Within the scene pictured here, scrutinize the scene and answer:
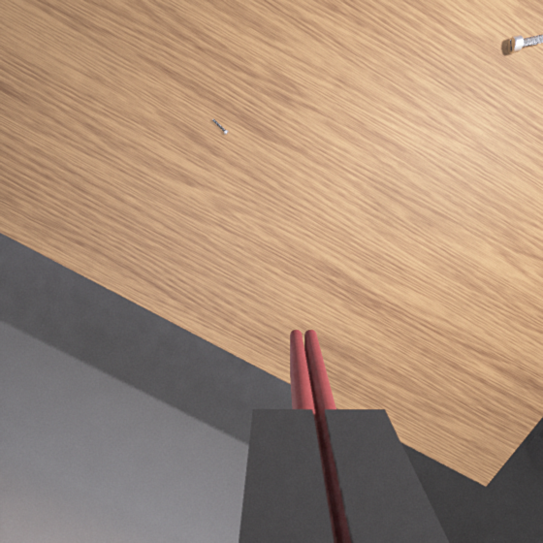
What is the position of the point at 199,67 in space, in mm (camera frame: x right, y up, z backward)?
(-78, 220, -371)

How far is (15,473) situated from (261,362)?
354 mm

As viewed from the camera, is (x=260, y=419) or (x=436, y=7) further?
(x=436, y=7)

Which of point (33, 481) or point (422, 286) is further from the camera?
point (33, 481)

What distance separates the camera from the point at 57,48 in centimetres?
37.1

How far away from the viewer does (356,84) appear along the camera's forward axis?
1.217 ft

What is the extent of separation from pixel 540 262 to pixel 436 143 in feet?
0.619

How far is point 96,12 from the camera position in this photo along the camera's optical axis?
14.29 inches

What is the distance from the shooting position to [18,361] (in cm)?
61.5

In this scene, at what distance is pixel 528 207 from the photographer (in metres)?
0.392

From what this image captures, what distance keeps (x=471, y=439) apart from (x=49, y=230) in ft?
1.952

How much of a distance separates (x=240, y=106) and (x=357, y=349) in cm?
31.8

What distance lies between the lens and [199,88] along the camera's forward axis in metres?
0.375

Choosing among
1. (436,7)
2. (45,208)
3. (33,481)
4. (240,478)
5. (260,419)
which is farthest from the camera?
(240,478)

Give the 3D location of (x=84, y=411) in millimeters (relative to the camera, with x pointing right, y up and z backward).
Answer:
(-321, -241, -591)

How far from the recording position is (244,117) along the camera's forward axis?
0.380 meters

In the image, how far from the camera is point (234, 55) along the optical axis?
1.207 feet
